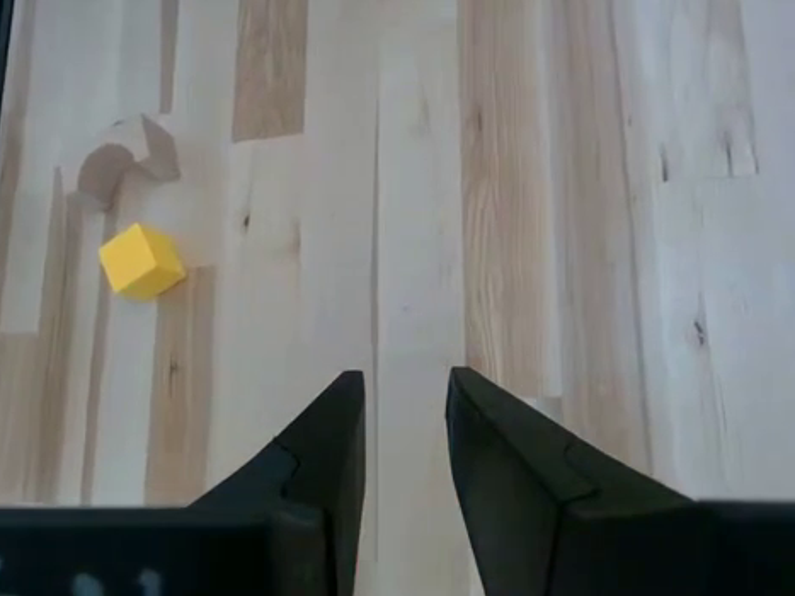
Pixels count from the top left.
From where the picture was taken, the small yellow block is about 11.7 inches away.
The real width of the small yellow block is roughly 1.5 inches.
